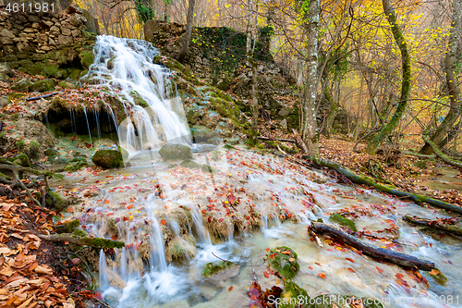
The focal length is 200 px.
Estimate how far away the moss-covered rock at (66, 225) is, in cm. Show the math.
Edges: (55, 230), (80, 223)
Physical size ≈ 39.3 cm
Size in the image = √((80 - 55)² + (230 - 223)²) = 26 px
Depth = focal length × physical size / size in the image = 200 × 39.3 / 26 = 302.3 cm
